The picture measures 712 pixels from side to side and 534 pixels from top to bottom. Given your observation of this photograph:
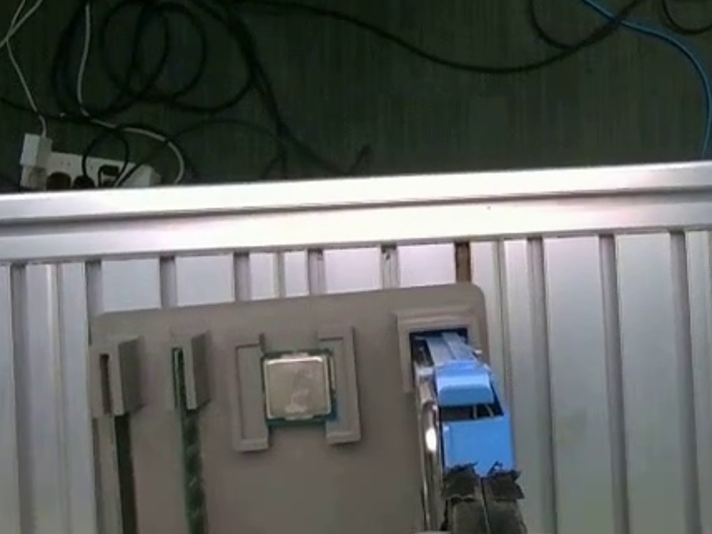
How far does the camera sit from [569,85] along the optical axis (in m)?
1.140

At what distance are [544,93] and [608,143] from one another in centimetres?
14.5

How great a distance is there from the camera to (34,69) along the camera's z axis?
1222 millimetres

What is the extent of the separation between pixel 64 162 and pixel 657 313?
1.108 metres

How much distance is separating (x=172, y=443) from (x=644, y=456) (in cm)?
25.1

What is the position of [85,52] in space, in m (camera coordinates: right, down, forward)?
(-0.481, -0.385, 1.210)

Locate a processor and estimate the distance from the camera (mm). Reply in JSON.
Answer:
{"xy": [295, 386], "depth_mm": 338}

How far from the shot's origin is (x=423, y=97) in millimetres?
1158

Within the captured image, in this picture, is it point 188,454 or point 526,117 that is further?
point 526,117

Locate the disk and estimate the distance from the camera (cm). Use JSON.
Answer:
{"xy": [461, 396], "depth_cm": 19.3}

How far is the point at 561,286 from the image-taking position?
0.348m

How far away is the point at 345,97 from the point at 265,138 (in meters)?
0.160

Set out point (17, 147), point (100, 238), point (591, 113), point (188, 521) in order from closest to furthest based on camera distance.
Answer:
point (188, 521) → point (100, 238) → point (591, 113) → point (17, 147)

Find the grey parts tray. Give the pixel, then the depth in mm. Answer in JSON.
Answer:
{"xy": [373, 333], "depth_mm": 347}

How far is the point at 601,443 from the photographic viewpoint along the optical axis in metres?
0.348

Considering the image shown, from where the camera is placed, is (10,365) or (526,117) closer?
(10,365)

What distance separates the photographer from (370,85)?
116.4cm

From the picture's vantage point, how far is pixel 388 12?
1.157 metres

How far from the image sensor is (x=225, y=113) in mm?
1189

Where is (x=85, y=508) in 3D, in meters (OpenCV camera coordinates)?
(-0.142, 0.127, 0.366)
